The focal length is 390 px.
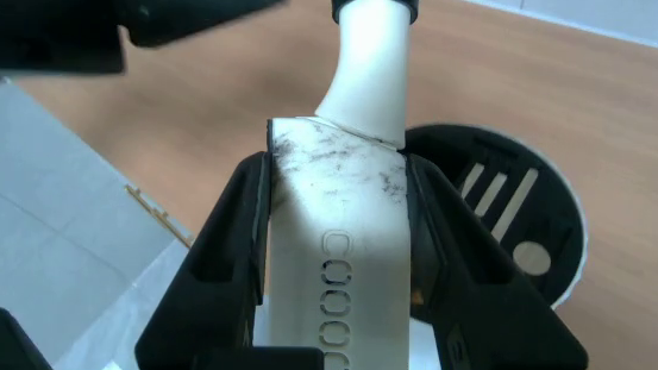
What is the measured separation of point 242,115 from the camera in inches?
24.84

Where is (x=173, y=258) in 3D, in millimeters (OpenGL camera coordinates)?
(-554, -262, -1352)

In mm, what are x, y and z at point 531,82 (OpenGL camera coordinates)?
(306, 155, -601)

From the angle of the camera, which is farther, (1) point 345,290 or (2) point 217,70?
(2) point 217,70

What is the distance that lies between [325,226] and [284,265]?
0.060ft

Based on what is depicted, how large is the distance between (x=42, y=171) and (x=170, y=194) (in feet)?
1.948

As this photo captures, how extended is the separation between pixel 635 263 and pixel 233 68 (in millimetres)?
652

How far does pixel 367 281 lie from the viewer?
12.7 centimetres

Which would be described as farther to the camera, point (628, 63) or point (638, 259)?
point (628, 63)

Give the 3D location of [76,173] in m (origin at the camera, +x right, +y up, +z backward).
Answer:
(-0.659, 0.030, -0.972)

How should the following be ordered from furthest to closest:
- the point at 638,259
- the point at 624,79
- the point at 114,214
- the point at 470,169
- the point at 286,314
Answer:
the point at 114,214, the point at 624,79, the point at 638,259, the point at 470,169, the point at 286,314

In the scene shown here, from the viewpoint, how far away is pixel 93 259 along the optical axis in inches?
45.31

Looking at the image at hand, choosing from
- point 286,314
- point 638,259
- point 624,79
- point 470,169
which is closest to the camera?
point 286,314

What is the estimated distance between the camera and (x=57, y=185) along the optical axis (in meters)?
0.951

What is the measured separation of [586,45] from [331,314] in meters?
0.678

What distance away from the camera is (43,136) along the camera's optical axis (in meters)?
0.866

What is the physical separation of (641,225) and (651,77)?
0.256m

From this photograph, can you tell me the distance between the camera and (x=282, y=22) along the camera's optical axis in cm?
78.9

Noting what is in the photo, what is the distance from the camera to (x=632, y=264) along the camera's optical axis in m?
0.426

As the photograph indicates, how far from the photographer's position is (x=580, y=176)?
0.493 metres

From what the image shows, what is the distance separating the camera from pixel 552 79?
0.597 metres

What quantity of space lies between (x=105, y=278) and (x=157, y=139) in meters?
0.839

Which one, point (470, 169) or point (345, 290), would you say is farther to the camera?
point (470, 169)
